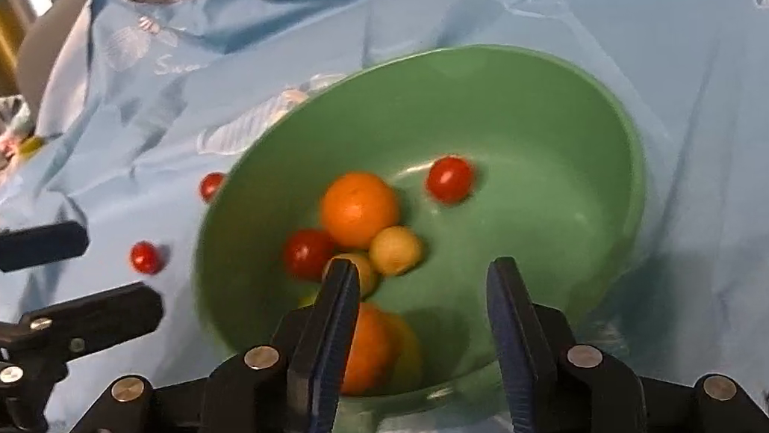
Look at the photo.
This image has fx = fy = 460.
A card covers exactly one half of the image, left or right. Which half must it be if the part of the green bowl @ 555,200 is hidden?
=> right
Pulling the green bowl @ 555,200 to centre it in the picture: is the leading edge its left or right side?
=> left
